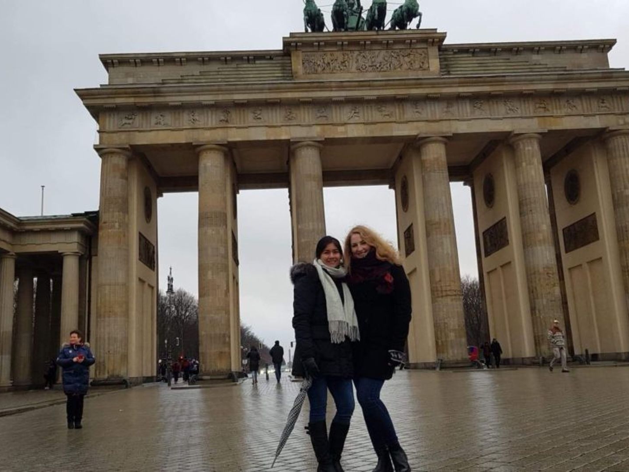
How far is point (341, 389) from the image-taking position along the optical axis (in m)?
5.06

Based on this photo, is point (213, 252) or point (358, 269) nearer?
point (358, 269)

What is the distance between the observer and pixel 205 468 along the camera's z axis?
5.97m

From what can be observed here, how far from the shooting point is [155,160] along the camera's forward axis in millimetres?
36040

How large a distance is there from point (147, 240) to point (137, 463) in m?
29.9

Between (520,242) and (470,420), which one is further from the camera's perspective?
(520,242)

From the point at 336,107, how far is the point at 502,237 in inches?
468

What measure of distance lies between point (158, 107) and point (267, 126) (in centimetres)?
559

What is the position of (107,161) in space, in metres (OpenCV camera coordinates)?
(-10.32, -3.70, 31.49)

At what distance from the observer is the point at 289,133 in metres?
32.2

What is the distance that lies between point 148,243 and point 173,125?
7.37 m

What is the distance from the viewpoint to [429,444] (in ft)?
22.1

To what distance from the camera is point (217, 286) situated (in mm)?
30599

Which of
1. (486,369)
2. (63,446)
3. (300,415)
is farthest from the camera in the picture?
(486,369)

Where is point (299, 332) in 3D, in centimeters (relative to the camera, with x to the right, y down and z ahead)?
(-12, 75, 493)

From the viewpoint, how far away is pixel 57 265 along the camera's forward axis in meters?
39.6

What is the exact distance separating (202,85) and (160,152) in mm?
4604

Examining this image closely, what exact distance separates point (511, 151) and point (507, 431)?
29.0 metres

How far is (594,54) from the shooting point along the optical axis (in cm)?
3527

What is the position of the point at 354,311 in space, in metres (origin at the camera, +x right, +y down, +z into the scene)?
(0.33, 0.61, 5.16)

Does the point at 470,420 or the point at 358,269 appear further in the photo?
the point at 470,420

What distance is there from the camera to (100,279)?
3026 centimetres

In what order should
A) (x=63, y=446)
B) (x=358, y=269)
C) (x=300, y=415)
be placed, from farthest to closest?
1. (x=300, y=415)
2. (x=63, y=446)
3. (x=358, y=269)
